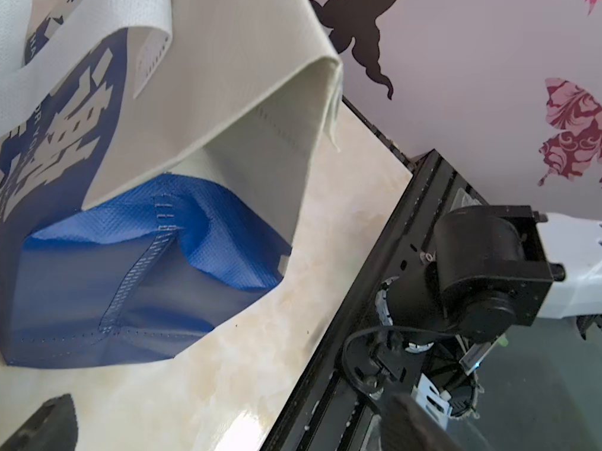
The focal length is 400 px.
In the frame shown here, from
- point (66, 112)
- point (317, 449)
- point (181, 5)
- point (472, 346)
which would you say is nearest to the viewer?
point (181, 5)

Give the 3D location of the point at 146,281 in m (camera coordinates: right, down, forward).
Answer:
(-0.063, 0.021, 0.155)

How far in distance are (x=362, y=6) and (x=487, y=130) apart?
24.9cm

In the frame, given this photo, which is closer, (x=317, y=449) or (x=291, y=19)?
(x=291, y=19)

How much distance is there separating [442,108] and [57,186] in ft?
1.999

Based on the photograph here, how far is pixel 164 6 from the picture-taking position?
0.374 ft

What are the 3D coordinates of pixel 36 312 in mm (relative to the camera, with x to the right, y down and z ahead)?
(-122, 38, 166)

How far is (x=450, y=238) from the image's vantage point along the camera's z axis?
1.142 ft

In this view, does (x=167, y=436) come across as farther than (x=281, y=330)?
No

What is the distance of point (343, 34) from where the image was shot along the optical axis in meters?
0.639

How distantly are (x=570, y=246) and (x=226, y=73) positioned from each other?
1.030ft

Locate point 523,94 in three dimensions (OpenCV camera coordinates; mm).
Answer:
(286, -166, 589)

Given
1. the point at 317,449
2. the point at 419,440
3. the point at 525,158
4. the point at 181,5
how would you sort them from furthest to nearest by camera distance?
the point at 525,158
the point at 317,449
the point at 181,5
the point at 419,440

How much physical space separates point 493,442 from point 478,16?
1.545 feet

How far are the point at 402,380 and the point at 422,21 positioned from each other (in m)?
0.454

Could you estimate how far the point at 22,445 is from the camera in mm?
67

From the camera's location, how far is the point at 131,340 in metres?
0.218

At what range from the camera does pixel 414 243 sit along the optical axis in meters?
0.506

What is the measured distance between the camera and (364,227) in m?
0.487

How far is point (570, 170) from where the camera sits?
61.6 centimetres

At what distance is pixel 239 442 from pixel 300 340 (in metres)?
0.098

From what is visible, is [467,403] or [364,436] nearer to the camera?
[364,436]

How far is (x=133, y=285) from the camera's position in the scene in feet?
0.518
